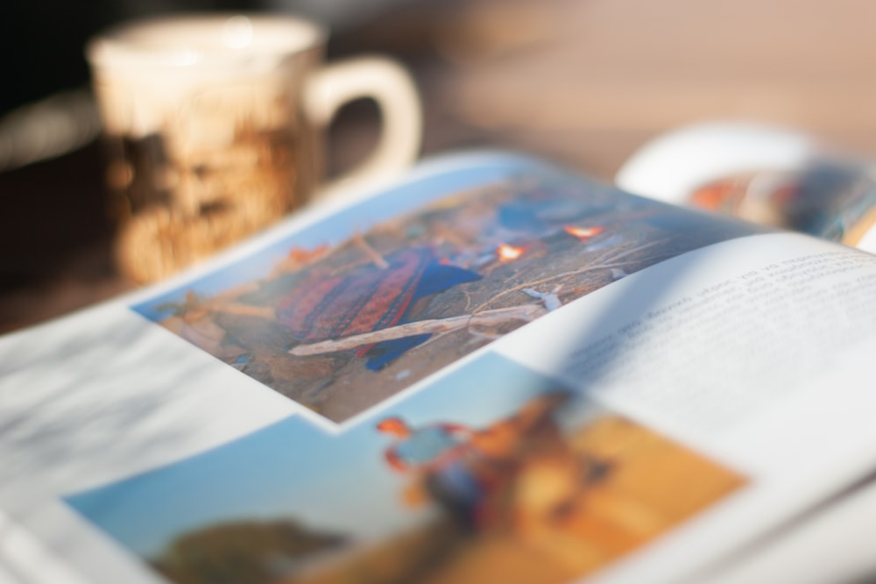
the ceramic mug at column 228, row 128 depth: 43.5 centimeters.
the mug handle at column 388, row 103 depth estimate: 49.4 centimeters.
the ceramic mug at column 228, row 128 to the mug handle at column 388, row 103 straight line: 7.9 centimeters.
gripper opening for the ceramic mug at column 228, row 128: 7.5 centimeters.
